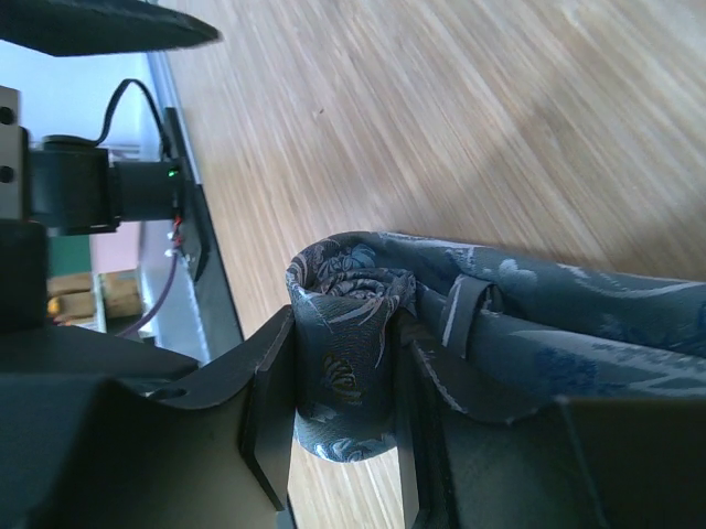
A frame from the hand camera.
How far is the fabric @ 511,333 displaced sideways from the gripper fingers?
Options: 0.042 m to the left | 0.042 m to the right
0.042 m to the right

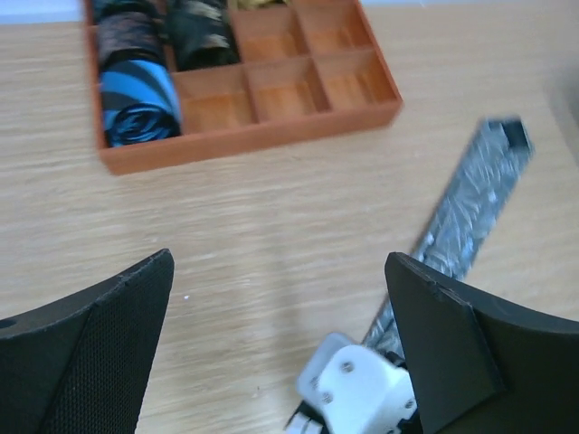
How far is the blue roll @ 141,112 displaced sideways from the gripper fingers?
Options: 0.142 m to the left | 0.142 m to the right
0.142 m to the left

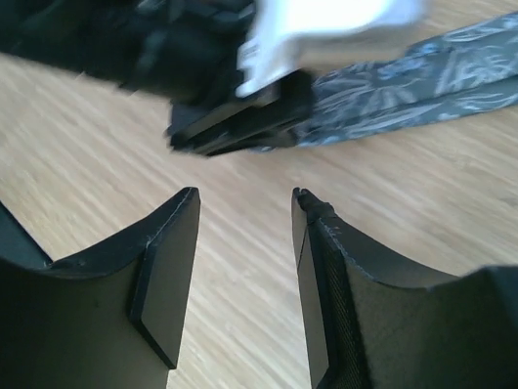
How far is the fabric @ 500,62 displaced sideways from the gripper fingers?
Options: 0.160 m to the left | 0.160 m to the right
0.160 m to the right

